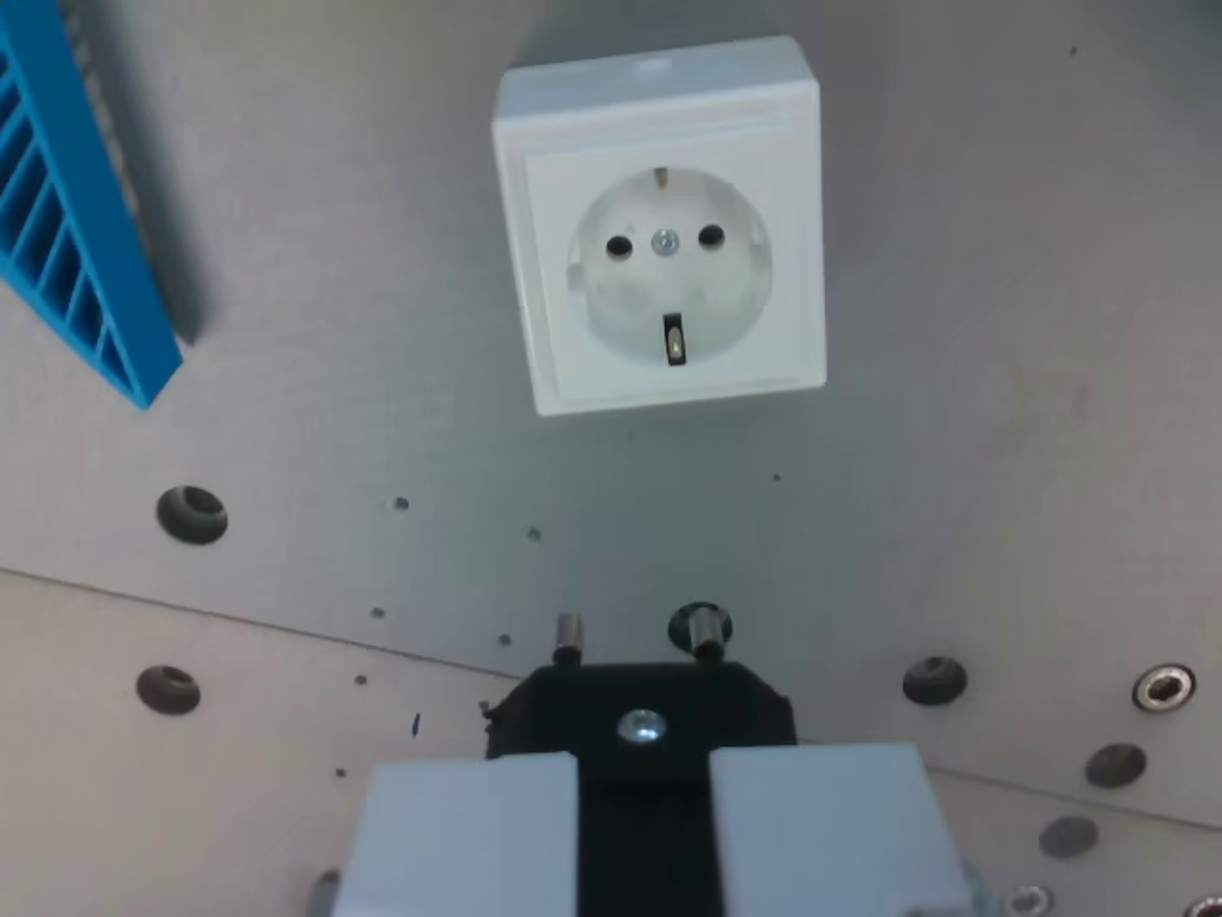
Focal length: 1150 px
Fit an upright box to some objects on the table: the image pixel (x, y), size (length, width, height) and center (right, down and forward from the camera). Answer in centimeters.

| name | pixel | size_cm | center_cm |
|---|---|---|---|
| white power socket | [663, 211] | [6.2, 5.9, 5.1] | [1.1, -5.1, 24.5] |

